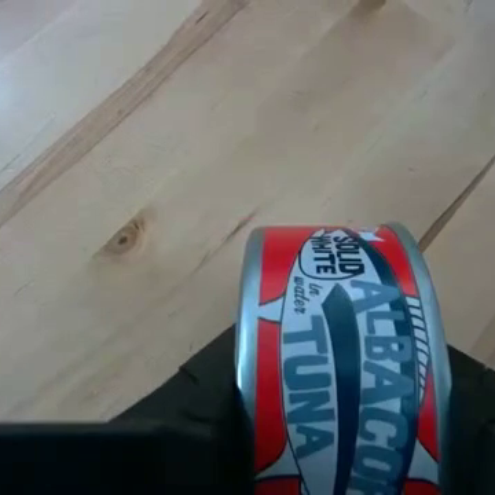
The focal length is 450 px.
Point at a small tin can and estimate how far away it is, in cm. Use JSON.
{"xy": [345, 369], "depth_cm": 7.0}
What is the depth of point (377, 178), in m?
0.169
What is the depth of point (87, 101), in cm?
17.2
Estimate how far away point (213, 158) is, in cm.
16.8
